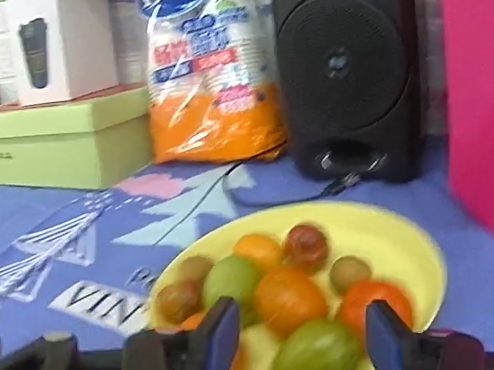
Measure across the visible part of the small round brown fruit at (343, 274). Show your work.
Actual span ~ 2.5 cm
Edge pixels: (330, 283), (365, 261)
Apparent span = sqrt((365 - 330)**2 + (283 - 261)**2) = 41 px
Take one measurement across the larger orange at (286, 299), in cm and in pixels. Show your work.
Actual span ~ 3.6 cm
Edge pixels: (258, 314), (316, 284)
Apparent span = sqrt((316 - 258)**2 + (314 - 284)**2) = 65 px
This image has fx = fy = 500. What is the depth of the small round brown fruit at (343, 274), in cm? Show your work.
Distance from the camera = focal length * actual span / apparent span = 500 * 2.5 / 41 = 30.5 cm
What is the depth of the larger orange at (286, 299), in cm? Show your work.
Distance from the camera = focal length * actual span / apparent span = 500 * 3.6 / 65 = 27.7 cm
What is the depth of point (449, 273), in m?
0.31
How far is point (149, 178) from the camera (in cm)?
52.2
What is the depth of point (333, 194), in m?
0.43
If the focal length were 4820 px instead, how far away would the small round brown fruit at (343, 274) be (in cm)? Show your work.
Distance from the camera = focal length * actual span / apparent span = 4820 * 2.5 / 41 = 293.9 cm
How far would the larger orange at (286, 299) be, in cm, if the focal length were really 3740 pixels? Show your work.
Distance from the camera = focal length * actual span / apparent span = 3740 * 3.6 / 65 = 207.1 cm
